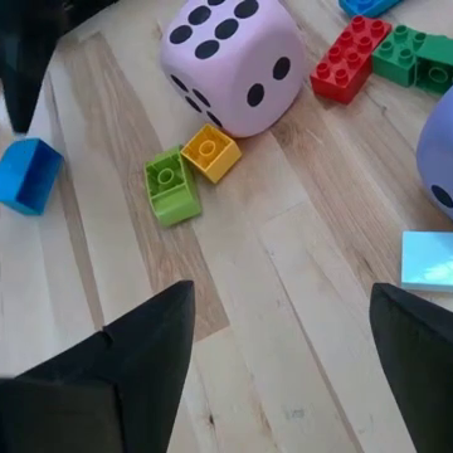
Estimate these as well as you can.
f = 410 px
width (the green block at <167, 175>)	0.04 m.
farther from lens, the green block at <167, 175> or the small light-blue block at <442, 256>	The green block.
